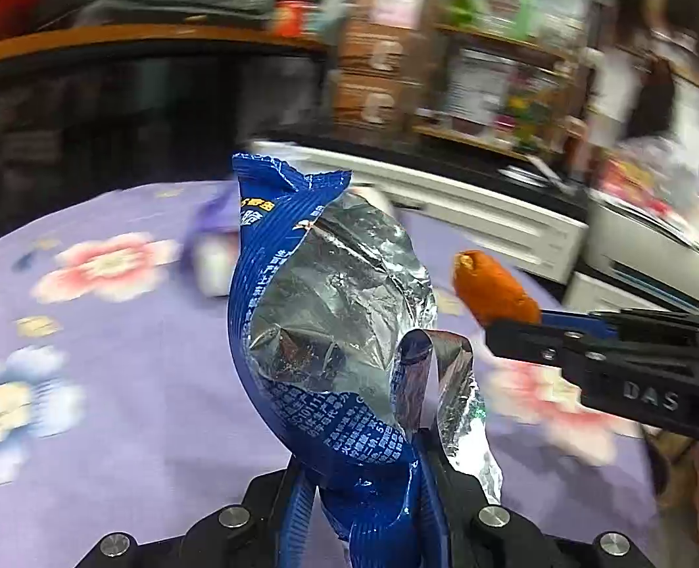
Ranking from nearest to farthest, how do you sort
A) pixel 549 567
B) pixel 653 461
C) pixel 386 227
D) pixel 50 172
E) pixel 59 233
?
pixel 549 567, pixel 386 227, pixel 653 461, pixel 59 233, pixel 50 172

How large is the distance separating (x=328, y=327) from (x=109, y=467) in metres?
0.183

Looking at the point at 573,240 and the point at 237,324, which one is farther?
the point at 573,240

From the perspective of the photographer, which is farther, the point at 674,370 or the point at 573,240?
the point at 573,240

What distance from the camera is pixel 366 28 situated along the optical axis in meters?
0.969

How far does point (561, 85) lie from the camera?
0.830 meters

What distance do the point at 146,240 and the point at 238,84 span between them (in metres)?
1.158

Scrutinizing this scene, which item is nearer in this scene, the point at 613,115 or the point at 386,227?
the point at 386,227

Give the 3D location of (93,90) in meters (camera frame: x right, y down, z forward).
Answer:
(-1.211, -0.968, 1.483)

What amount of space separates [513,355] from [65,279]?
40.9 centimetres

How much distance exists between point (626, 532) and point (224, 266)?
1.141 feet

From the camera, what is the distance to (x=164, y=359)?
26.4 cm

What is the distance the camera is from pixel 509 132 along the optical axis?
38.30 inches

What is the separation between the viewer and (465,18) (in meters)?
0.808

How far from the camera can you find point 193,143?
4.721 ft

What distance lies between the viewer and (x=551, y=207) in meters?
0.763

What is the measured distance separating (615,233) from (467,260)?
68.9cm

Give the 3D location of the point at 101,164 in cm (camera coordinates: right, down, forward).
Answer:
(-98.3, -50.8, 134.8)

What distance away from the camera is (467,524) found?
0.071 meters

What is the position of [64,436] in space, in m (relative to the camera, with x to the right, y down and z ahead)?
(-0.179, 0.086, 0.191)

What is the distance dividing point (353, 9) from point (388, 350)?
117.1cm

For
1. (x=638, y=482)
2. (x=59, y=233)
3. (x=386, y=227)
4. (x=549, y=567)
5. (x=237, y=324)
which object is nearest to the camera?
(x=549, y=567)

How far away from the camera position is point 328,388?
8.7 cm
